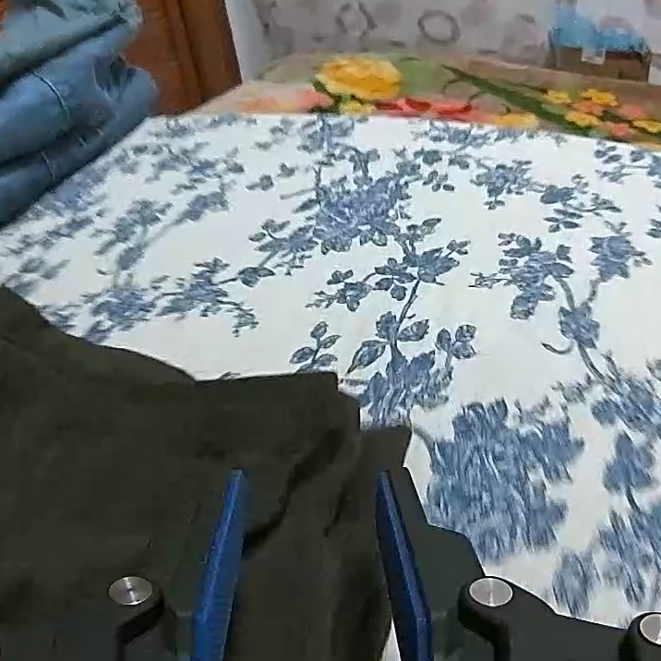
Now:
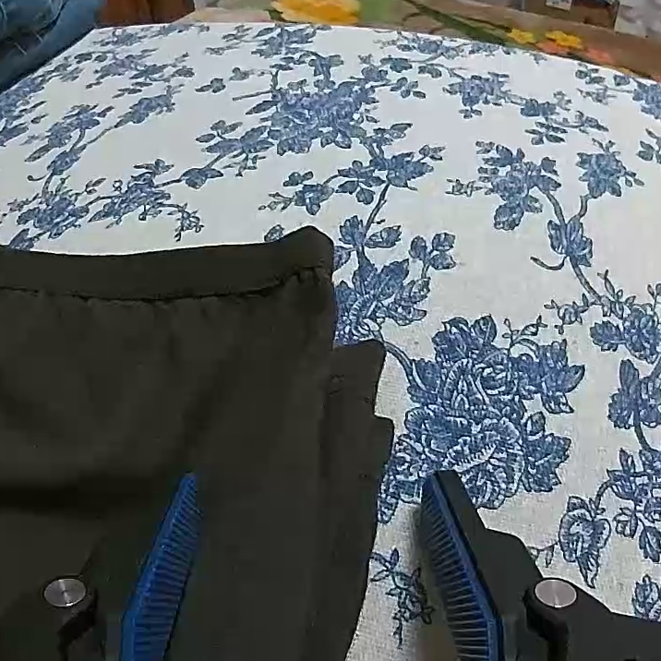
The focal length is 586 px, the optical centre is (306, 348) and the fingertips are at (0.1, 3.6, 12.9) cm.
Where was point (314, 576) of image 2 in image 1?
[345, 640]
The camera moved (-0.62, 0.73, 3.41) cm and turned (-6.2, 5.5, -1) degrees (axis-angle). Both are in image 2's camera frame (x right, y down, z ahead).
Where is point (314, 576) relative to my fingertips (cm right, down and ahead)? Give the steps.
In image 1: (345, 640)
Lens distortion: too large to triangulate
Depth by eye ≈ 12.3 cm
Right of the camera ≈ 0.2 cm
Down from the camera ≈ 5.1 cm
From the fingertips = (right, down, depth) − fingertips = (0.2, 5.1, 12.3) − (0.1, 3.6, 12.9) = (0.1, 1.5, -0.6) cm
Between the fingers? maybe
